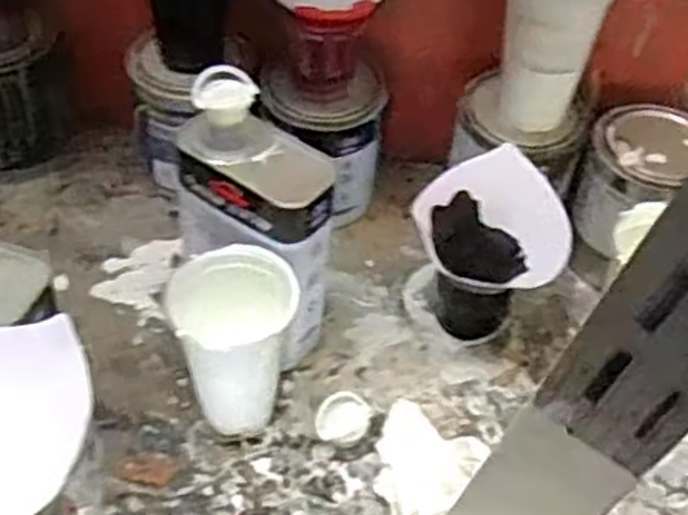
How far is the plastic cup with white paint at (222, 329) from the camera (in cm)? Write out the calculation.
Edges: (230, 244), (230, 437)
Real size ≈ 13.7 cm
Apparent size = 437 - 244 = 193 px
Focal length ≈ 910 px
Distance = focal length · real size / apparent size = 910 · 13.7 / 193 = 64.6 cm
